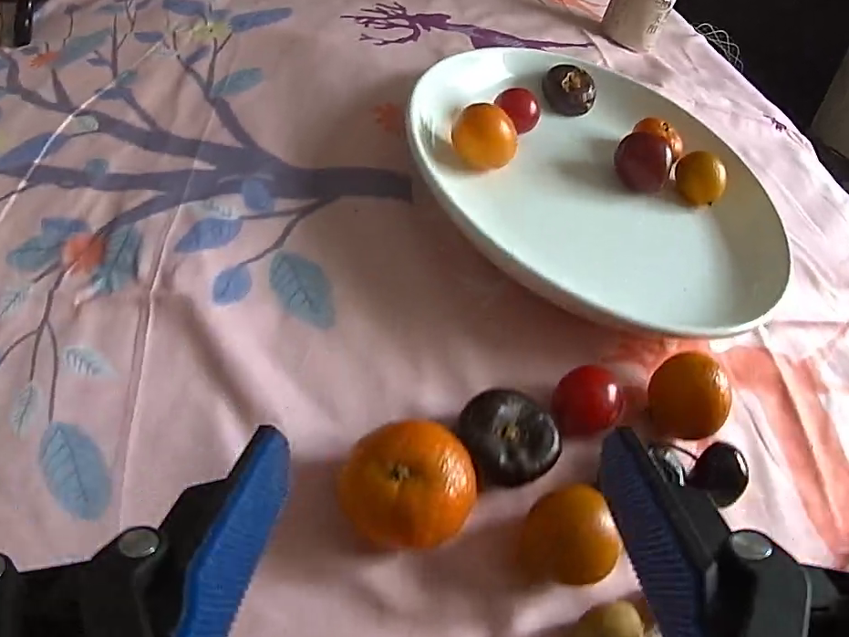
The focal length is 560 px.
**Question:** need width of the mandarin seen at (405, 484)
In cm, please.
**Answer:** 4.6 cm

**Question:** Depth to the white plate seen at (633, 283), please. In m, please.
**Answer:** 0.291 m

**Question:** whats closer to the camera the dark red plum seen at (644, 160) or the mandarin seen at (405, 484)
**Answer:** The mandarin

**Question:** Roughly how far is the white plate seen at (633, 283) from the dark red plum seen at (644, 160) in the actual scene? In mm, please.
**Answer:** 88 mm

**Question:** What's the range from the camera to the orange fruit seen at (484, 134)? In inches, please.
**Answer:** 11.8 in

